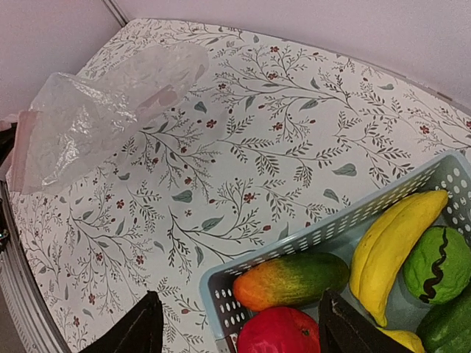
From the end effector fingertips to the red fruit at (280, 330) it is 114 mm.
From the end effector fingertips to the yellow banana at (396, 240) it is 170 mm.
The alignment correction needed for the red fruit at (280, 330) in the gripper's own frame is 35 mm right and 101 mm down.
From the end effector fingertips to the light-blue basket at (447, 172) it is 256 mm.
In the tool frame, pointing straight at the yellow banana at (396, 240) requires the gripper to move down.
